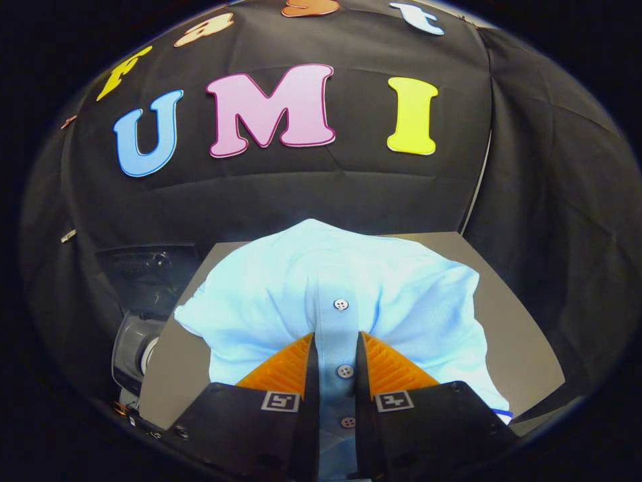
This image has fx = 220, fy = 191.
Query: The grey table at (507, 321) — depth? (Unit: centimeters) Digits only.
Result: 14.4
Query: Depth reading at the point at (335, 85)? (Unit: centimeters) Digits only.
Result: 45.7
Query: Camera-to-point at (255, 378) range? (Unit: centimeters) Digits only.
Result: 8.1
